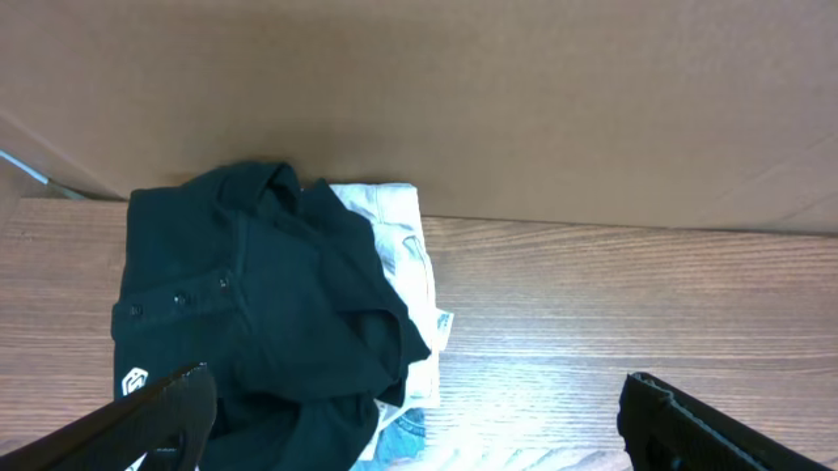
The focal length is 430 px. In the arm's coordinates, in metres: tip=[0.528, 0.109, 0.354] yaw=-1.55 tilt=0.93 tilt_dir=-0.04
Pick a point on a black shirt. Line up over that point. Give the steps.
Black shirt: at (263, 301)
Going straight down, the gripper lands at: (385, 435)
Offset right in the image ≈ -0.093 m
Offset up in the image ≈ 0.083 m
Image right, in the arm's axes = (cos(yaw), sin(yaw)) = (cos(-1.55), sin(-1.55)) = (0.021, -1.000)
Image up, in the arm's axes = (-sin(yaw), cos(yaw)) = (1.000, 0.021)
Move = offset right × image right + offset up × image up = -0.093 × (0.021, -1.000) + 0.083 × (1.000, 0.021) = (0.081, 0.095) m
Goal = tip + move = (0.528, 0.109) + (0.081, 0.095) = (0.609, 0.204) m
Distance to move = √(0.081² + 0.095²) = 0.125 m
Lined up already (within 0.02 m)? 0.125 ≥ 0.02, so no
